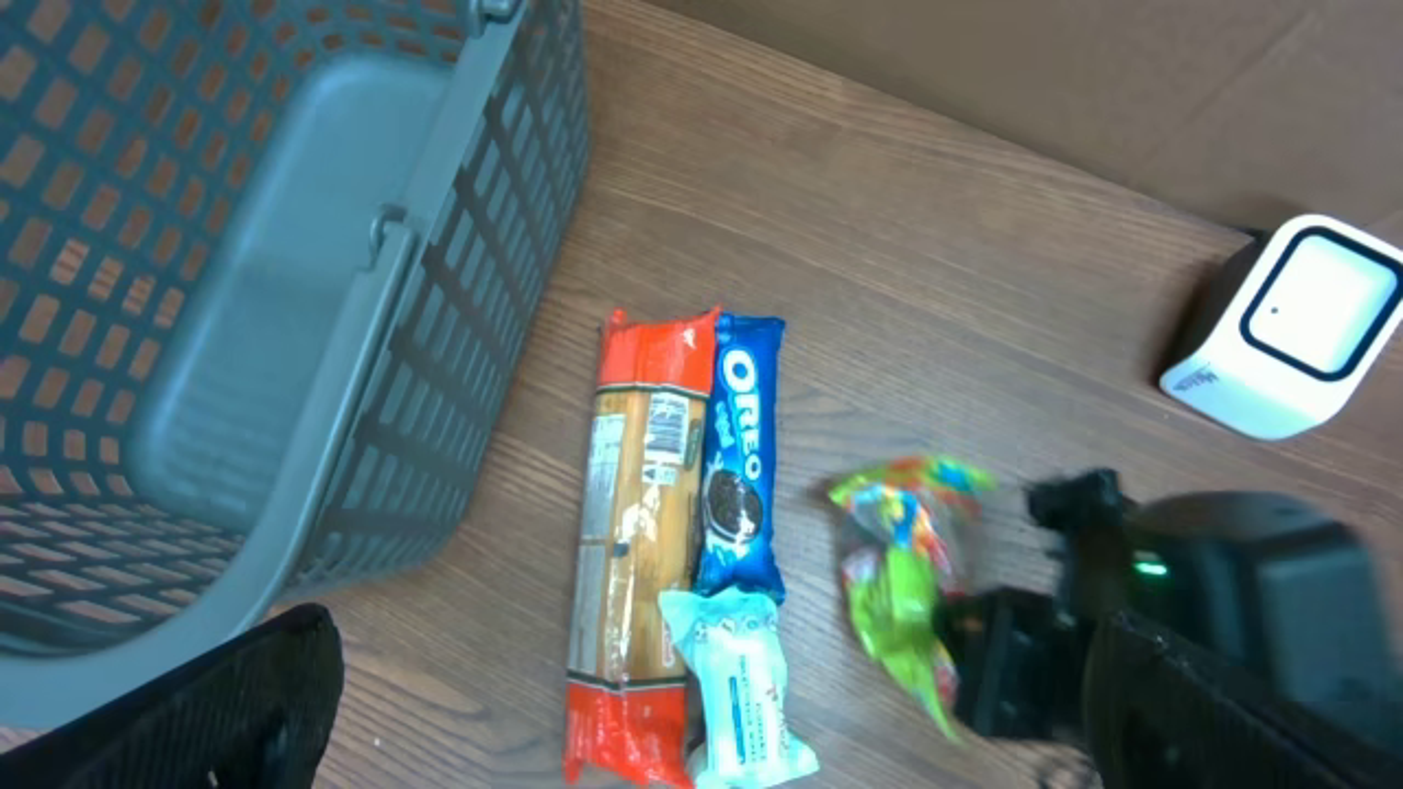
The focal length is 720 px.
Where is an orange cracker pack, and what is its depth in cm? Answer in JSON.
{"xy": [625, 726], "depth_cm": 40.3}
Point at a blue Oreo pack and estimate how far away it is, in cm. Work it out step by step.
Pixel: (737, 450)
Edge pixels: (740, 586), (755, 319)
Size in pixels = sqrt((755 - 740)**2 + (586 - 319)**2) = 267 px
Real size ~ 17.8 cm
Distance = focal length * real size / size in pixels = 720 * 17.8 / 267 = 48.0 cm
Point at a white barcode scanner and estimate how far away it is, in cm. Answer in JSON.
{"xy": [1287, 332], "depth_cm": 44.8}
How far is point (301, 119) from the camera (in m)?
0.545
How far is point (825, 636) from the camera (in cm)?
46.7
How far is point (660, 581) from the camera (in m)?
0.437
